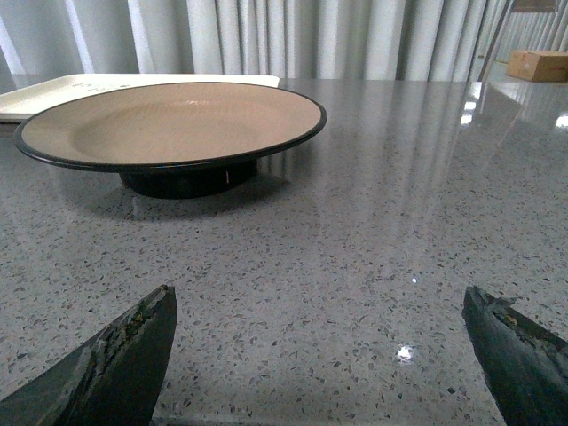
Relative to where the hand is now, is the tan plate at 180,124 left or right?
left

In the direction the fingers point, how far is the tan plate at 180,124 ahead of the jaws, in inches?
roughly 10.3 inches

